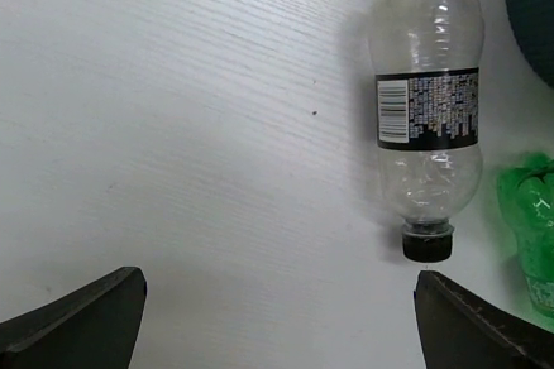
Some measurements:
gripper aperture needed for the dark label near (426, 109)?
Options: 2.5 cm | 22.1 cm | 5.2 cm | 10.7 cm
5.2 cm
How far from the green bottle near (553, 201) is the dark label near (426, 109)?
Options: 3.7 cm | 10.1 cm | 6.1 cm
10.1 cm
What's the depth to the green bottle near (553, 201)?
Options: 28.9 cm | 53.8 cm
28.9 cm
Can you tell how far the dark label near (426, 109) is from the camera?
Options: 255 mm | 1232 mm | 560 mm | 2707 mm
255 mm
